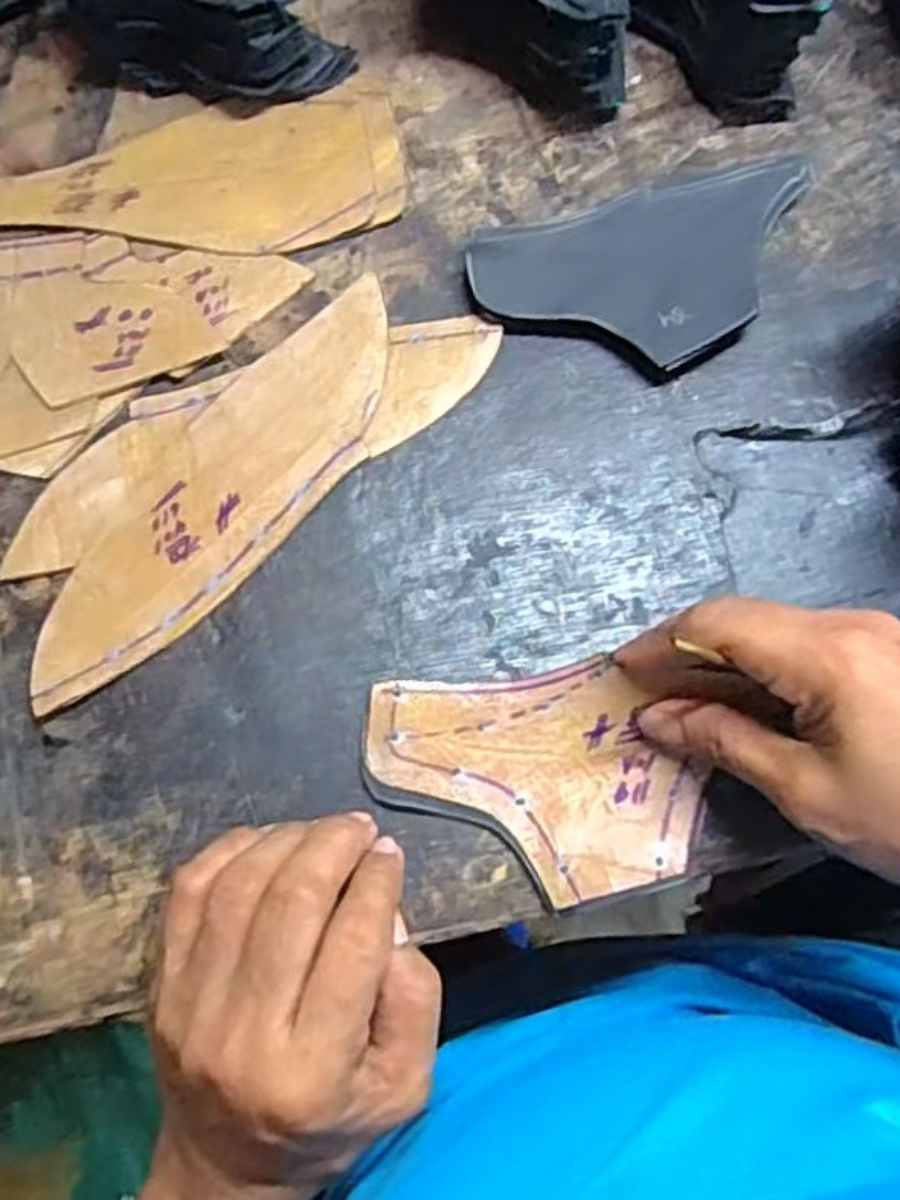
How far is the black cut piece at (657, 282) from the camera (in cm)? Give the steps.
Edge pixels: (464, 275), (807, 180)
True size: about 15.0 cm
Size in pixels = sqrt((807 - 464)^2 + (275 - 180)^2) = 356 px
Focal length: about 910 px
Distance from the camera = focal length * true size / size in pixels = 910 * 15.0 / 356 = 38.3 cm
